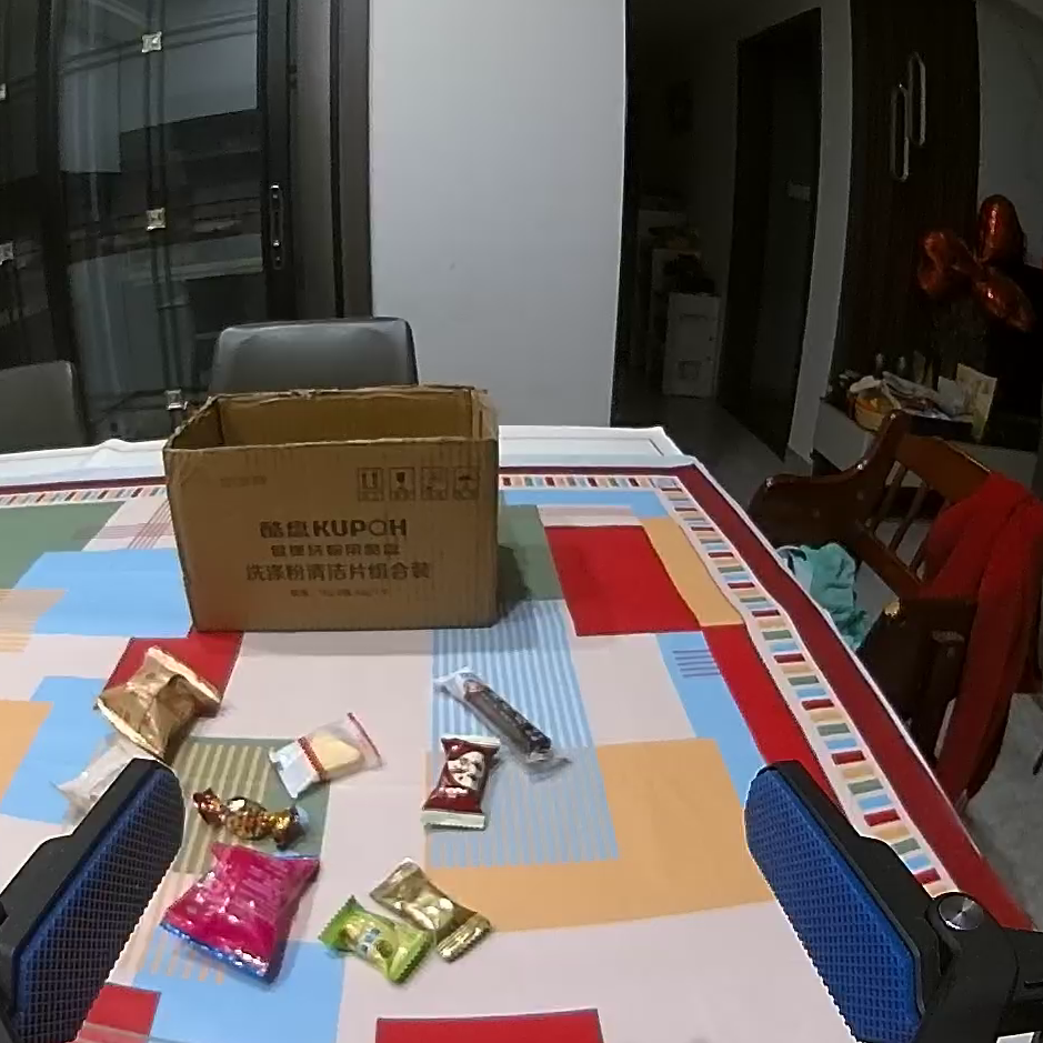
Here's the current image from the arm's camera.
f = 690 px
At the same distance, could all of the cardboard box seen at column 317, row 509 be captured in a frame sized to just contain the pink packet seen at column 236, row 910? no
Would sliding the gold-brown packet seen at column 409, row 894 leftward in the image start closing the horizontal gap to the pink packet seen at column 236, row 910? yes
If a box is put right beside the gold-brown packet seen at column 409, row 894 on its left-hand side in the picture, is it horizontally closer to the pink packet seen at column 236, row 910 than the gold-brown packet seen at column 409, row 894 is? yes
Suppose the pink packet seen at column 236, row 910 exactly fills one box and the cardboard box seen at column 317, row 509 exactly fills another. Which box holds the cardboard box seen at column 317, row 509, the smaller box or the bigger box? the bigger box
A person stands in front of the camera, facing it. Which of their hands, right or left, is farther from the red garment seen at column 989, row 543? right
